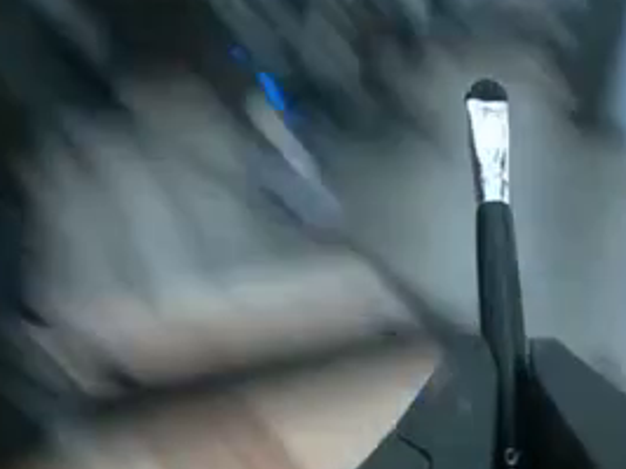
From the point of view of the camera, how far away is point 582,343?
98.32 inches

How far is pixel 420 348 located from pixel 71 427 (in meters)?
0.282

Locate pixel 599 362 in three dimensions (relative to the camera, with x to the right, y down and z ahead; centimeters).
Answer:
(93.5, 41.9, 238.0)

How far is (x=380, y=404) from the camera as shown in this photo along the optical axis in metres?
0.564

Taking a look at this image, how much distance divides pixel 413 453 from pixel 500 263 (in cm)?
4.0

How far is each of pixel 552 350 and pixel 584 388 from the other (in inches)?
0.56

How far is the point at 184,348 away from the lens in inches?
23.58

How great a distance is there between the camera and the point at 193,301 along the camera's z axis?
0.683 m

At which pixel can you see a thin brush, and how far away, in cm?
(498, 256), 10.3 cm

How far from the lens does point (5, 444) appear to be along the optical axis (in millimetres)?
476

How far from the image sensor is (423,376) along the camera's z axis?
0.604 m

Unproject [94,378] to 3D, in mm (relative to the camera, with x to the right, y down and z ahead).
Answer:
(-145, 98, 546)

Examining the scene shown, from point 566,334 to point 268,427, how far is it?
2.243 metres

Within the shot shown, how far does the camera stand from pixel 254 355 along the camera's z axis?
59.8 centimetres

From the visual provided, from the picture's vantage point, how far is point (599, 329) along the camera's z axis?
2.599 m
